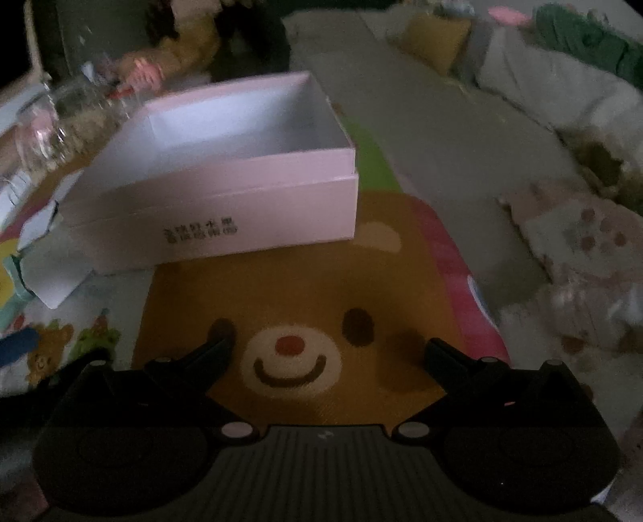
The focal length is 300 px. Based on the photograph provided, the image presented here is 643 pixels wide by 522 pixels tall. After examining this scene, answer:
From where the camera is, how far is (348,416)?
4.92 inches

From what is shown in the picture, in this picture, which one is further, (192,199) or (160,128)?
(160,128)

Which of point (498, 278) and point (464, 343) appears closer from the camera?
point (464, 343)

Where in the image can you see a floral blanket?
(583,249)

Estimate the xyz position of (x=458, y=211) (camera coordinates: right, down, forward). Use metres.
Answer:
(0.163, -0.072, 0.338)

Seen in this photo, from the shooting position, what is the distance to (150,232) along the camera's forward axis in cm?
16.3

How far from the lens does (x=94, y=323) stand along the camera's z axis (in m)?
0.16

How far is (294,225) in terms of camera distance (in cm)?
17.8

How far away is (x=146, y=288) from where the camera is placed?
0.18m

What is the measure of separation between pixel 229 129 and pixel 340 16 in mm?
1826

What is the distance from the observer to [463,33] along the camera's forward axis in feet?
2.49

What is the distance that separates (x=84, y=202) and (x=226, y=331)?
119 millimetres

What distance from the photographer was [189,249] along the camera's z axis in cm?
18.1

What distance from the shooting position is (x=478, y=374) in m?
0.08

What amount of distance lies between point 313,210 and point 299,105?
0.623 feet

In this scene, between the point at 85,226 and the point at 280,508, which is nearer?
the point at 280,508

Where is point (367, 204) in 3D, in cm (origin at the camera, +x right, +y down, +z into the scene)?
(3.3, -5.1, 22.4)

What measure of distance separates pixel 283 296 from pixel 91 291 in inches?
5.95
